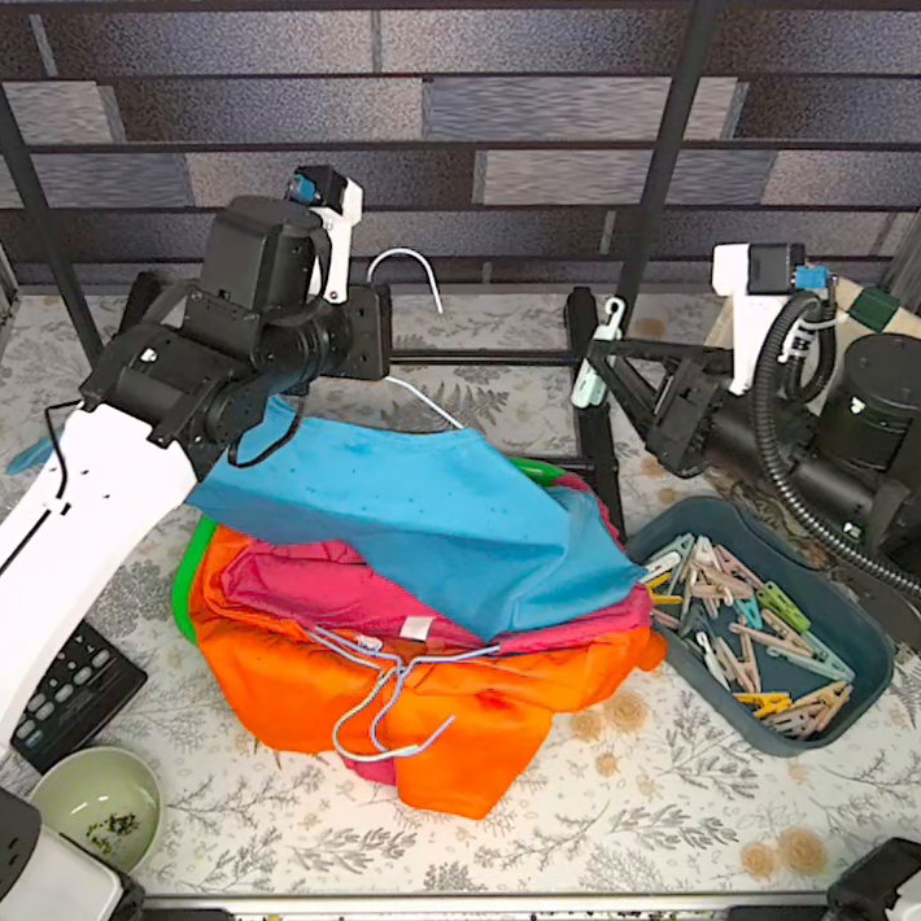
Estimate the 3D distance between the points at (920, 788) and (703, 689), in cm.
20.3
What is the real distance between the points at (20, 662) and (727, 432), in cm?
41.0
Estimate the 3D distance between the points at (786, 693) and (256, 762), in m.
0.500
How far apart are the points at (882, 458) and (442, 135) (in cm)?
72.4
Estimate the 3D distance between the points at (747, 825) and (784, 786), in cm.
5.4
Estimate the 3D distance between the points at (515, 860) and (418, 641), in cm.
19.9
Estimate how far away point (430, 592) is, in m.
0.867
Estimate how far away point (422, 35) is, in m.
1.006
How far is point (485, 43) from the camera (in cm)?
101.6
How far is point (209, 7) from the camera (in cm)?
97.7
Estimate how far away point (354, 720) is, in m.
0.746
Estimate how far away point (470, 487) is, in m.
0.751
